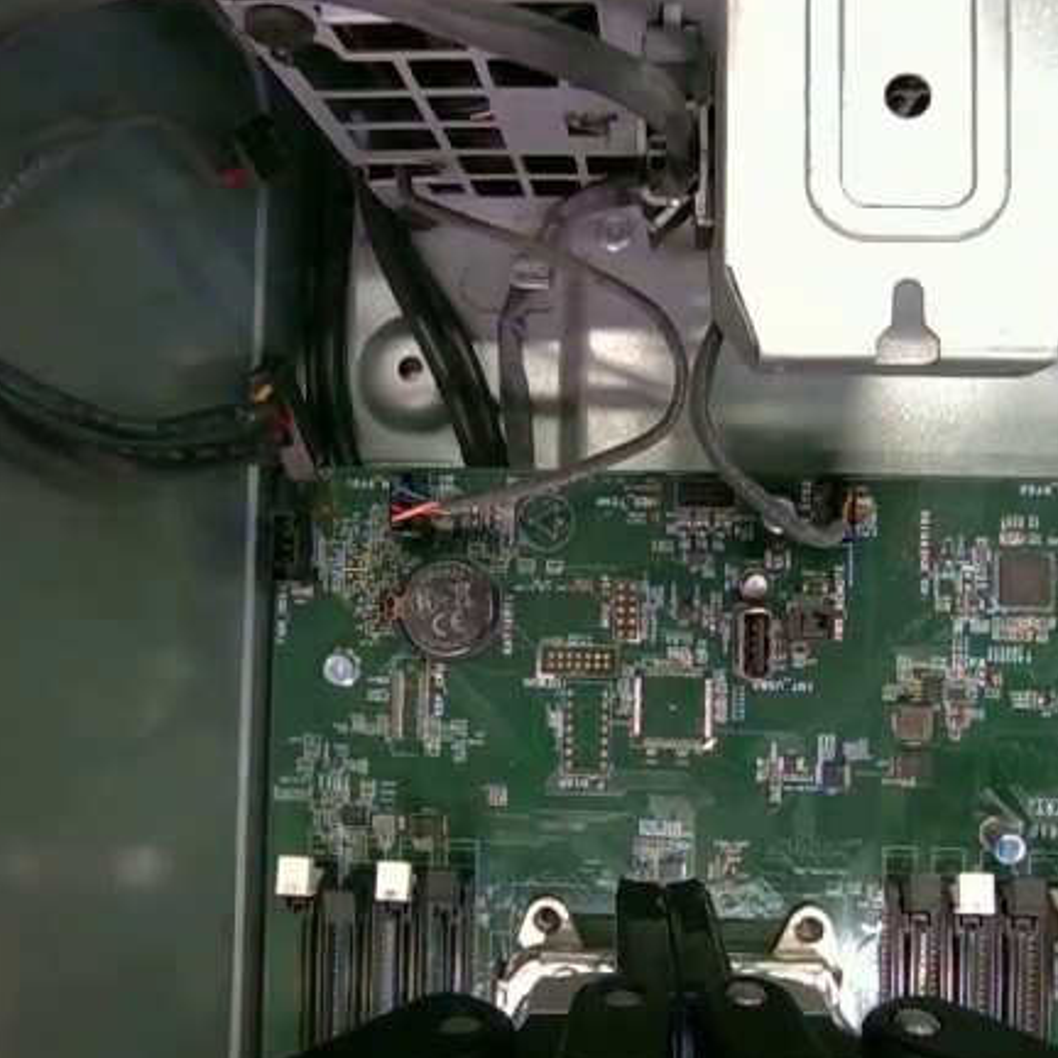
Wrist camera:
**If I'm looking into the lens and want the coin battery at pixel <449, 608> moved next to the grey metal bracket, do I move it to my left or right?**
Left

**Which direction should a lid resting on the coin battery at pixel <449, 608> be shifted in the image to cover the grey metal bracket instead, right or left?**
Right

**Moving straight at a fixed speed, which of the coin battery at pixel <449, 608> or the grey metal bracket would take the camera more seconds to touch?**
The coin battery

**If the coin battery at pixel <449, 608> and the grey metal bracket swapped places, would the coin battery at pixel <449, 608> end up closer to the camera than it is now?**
Yes

